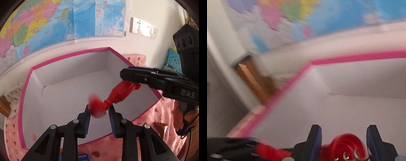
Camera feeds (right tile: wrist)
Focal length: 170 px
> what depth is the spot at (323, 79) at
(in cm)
About 39.0 cm from the camera.
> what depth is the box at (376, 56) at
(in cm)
About 25.1 cm from the camera.
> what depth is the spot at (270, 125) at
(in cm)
About 31.2 cm from the camera.
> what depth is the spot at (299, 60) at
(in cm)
About 50.9 cm from the camera.
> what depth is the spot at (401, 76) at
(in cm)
About 24.0 cm from the camera.
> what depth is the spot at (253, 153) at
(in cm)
About 16.5 cm from the camera.
